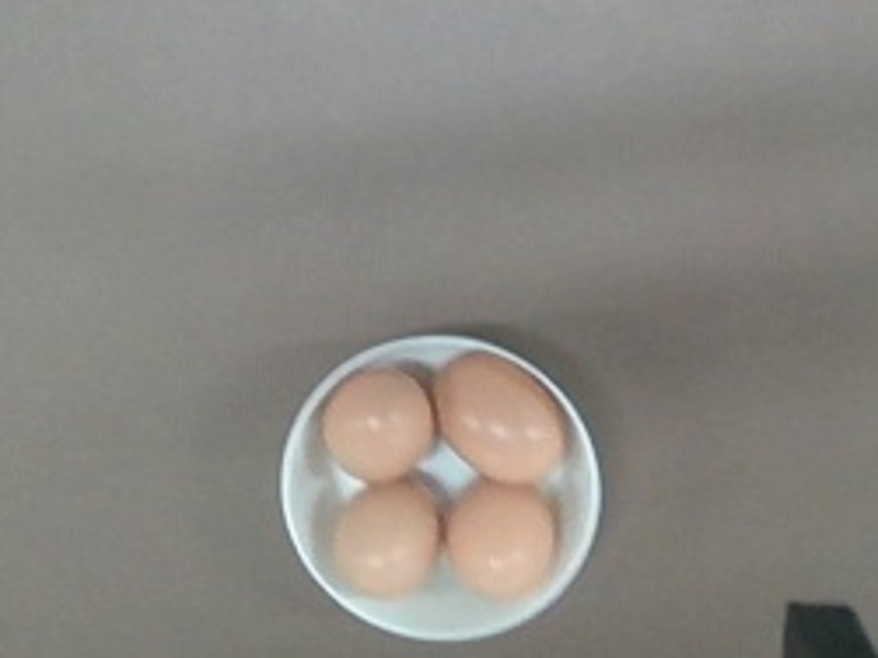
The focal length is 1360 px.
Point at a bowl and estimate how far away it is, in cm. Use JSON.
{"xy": [445, 610], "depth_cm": 52.1}
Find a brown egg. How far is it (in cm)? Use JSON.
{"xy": [498, 414], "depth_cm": 50.7}
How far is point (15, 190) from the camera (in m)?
0.548
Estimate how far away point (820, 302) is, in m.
0.544
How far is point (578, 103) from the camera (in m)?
0.536
